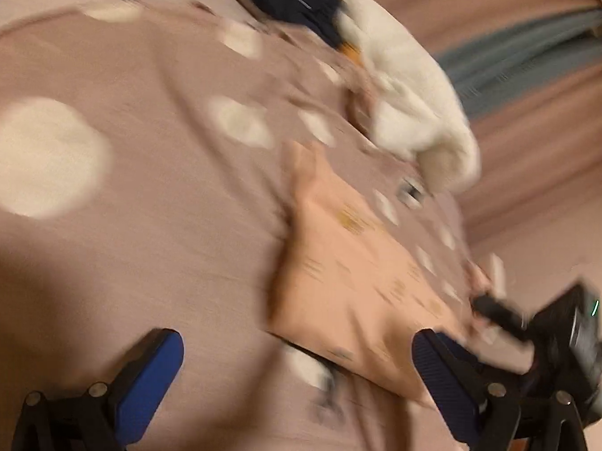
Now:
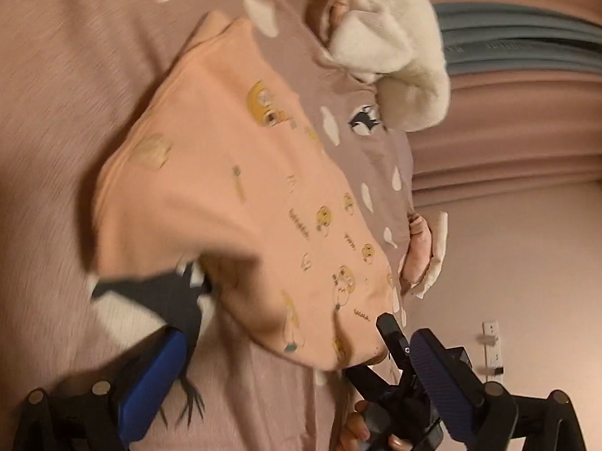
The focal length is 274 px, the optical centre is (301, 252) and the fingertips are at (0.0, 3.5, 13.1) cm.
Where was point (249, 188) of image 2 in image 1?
[353, 281]
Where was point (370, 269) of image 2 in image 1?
[439, 321]
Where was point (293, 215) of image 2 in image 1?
[379, 292]
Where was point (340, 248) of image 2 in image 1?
[413, 309]
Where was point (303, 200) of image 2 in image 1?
[384, 278]
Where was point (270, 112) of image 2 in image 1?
[355, 221]
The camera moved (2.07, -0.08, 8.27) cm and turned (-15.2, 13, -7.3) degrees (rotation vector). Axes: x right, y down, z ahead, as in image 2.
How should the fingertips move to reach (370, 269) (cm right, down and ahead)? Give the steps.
Same point in image 1: (439, 321)
Lens distortion: too large to triangulate
Depth ≈ 33.0 cm
Right of the camera ≈ 8.5 cm
Down from the camera ≈ 2.0 cm
From the fingertips = (right, down, depth) - fingertips = (8.5, 2.0, 33.0) - (0.0, 3.5, 13.1) = (8.5, -1.5, 19.9) cm
Between the fingers? no
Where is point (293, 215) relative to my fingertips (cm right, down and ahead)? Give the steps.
Same point in image 1: (379, 292)
Lens distortion: too large to triangulate
Depth ≈ 19.0 cm
Right of the camera = (x - centre x) * depth / focal length = (293 - 301) * 19.0 / 274 = -0.6 cm
Down from the camera = (y - centre y) * depth / focal length = (215 - 252) * 19.0 / 274 = -2.6 cm
From the fingertips = (right, down, depth) - fingertips = (-0.6, -2.6, 19.0) - (0.0, 3.5, 13.1) = (-0.6, -6.1, 5.9) cm
Between the fingers? no
